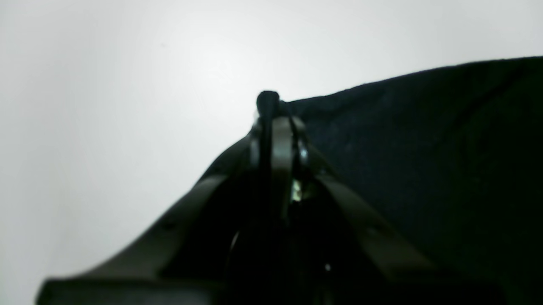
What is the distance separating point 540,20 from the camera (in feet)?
0.463

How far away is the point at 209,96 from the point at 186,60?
26 mm

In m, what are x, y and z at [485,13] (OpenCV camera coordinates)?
(0.131, -0.088, 0.140)

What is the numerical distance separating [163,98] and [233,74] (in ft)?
0.143

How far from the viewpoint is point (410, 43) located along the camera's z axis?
0.451 ft

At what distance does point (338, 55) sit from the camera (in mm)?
137

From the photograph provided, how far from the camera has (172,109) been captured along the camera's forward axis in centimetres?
13.4

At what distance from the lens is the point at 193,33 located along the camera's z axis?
0.137 metres

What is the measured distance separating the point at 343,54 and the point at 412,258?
0.390 ft

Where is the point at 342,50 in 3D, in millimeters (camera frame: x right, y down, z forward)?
(40, -62, 137)

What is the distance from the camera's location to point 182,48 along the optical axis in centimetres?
13.6

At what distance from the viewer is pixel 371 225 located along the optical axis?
6.3cm

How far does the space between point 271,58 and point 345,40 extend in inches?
1.81

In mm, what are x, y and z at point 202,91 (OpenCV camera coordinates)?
(-43, -38, 135)

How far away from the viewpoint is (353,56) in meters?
0.137

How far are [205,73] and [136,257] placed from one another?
4.37 inches

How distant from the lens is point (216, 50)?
13.7 centimetres
